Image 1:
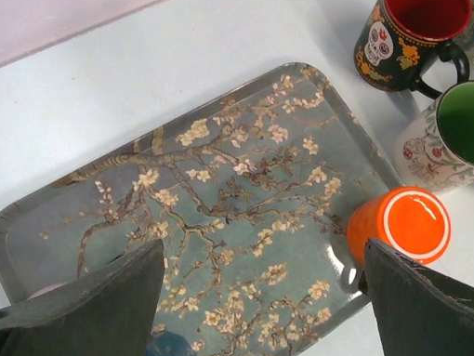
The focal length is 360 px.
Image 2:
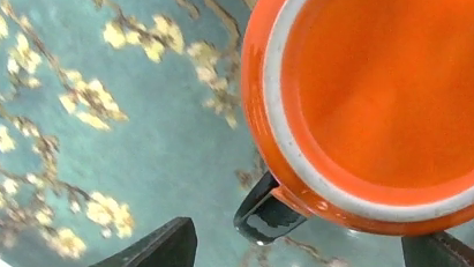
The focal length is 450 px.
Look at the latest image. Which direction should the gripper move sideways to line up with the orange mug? right
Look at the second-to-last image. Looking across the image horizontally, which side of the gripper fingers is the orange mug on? right
